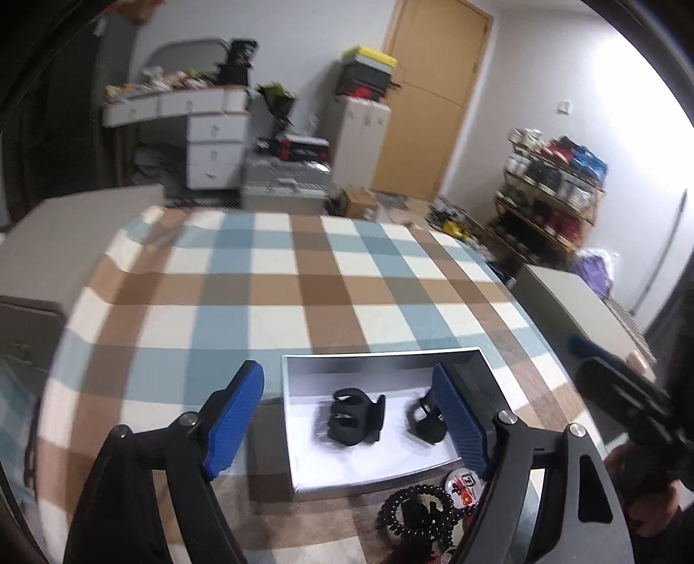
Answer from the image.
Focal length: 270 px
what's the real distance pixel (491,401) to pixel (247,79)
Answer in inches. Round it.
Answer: The vector from pixel (491,401) to pixel (247,79) has a length of 68 in.
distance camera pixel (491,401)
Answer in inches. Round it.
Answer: Pixel (491,401) appears at a camera distance of 8 in.
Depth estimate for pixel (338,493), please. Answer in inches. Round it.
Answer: The z-distance from the camera to pixel (338,493) is 5 in.
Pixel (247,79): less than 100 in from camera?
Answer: Yes
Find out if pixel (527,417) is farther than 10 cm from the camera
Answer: Yes
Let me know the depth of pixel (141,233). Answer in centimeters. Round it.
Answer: Measured from the camera, pixel (141,233) is 33 cm away.
